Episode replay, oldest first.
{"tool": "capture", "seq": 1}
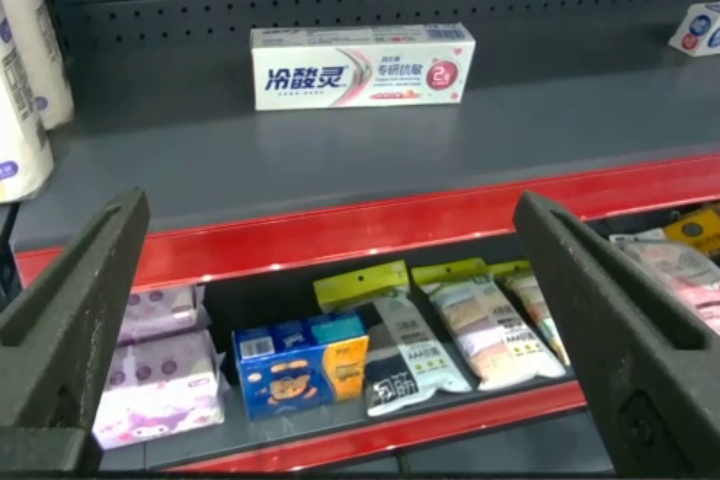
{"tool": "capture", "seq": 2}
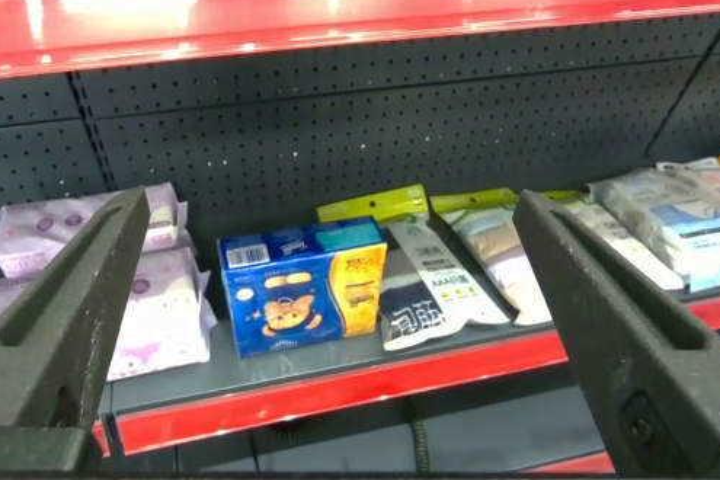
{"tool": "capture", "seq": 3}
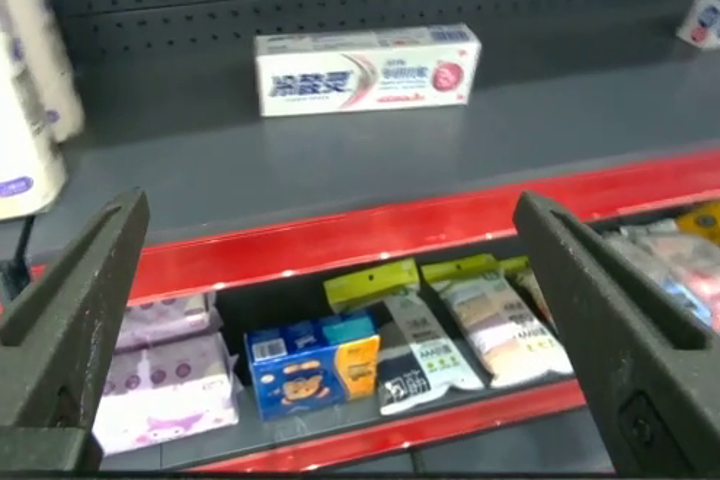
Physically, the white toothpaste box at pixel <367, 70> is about 0.20 metres in length.
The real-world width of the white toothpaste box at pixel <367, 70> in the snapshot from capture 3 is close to 0.07 metres.
